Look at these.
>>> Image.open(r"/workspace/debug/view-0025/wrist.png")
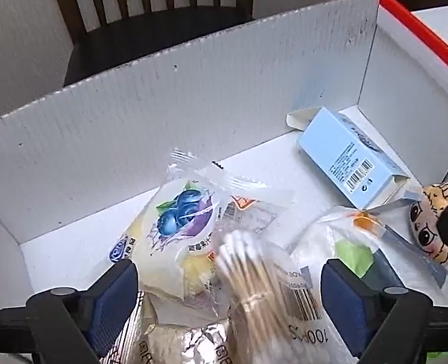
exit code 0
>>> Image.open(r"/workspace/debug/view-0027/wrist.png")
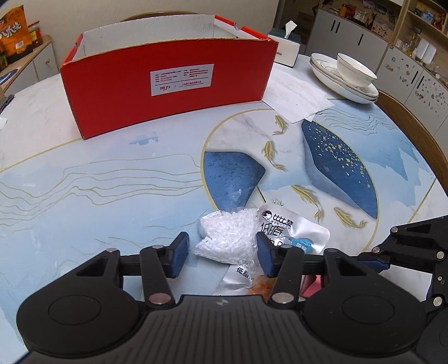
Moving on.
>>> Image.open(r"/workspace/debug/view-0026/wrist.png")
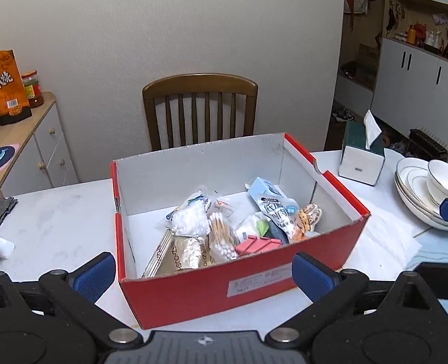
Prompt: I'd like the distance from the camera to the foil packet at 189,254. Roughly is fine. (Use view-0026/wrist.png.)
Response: It's about 32 cm away.

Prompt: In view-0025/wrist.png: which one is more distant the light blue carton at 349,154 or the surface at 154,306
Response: The farther one is the light blue carton at 349,154.

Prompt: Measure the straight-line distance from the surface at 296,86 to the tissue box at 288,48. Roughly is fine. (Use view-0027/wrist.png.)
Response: Straight line: 14 cm.

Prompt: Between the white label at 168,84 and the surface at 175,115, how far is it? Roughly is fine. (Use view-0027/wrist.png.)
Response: Around 5 cm, point to point.

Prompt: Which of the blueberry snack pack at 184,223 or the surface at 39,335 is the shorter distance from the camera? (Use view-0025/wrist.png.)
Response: That's the surface at 39,335.

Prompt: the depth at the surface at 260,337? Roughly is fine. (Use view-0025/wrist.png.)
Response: It's roughly 20 cm from the lens.

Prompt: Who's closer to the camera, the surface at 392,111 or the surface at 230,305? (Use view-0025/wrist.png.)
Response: The surface at 230,305, I think.

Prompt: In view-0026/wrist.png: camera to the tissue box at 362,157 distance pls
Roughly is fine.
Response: Around 49 cm.

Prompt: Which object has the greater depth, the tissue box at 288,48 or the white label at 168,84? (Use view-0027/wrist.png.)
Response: Probably the tissue box.

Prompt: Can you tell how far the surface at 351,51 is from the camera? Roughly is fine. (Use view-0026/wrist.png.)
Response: About 248 cm from the camera.

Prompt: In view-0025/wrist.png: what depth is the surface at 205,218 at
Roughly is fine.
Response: 23 cm, roughly.

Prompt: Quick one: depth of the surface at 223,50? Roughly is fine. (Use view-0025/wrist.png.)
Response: I'd estimate 24 cm.

